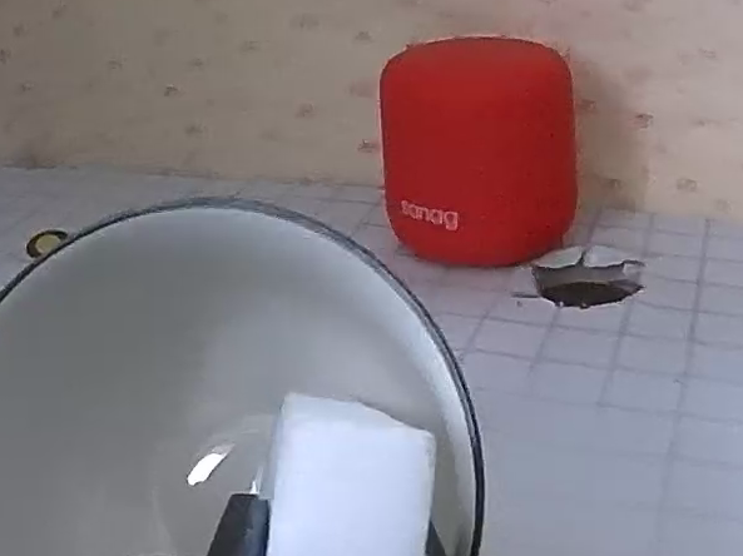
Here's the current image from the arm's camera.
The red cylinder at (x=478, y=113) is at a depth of 39cm.
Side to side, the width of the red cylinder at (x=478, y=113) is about 9cm.
